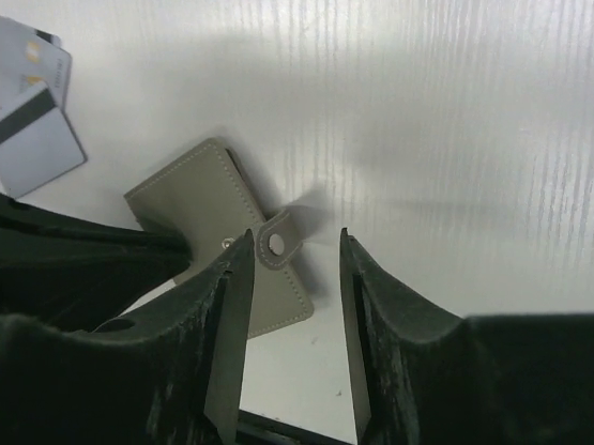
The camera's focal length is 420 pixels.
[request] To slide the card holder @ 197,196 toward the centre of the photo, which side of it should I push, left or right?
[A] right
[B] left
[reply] [B]
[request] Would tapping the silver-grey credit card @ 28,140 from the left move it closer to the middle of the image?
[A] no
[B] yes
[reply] [B]
